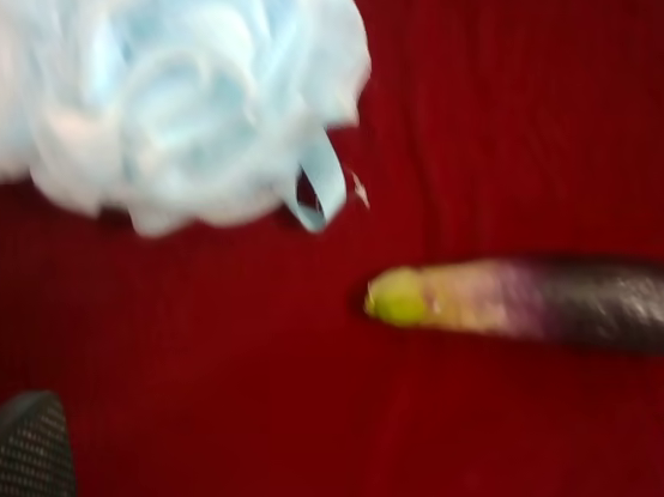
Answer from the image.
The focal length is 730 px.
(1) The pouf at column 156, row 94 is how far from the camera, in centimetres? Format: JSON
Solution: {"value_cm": 25}
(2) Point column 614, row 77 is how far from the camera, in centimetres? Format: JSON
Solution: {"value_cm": 34}
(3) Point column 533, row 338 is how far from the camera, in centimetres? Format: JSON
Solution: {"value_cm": 32}
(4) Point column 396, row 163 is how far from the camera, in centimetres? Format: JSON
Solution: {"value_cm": 34}
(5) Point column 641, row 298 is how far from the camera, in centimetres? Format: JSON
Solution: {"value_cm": 31}
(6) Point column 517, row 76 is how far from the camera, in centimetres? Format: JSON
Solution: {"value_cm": 34}
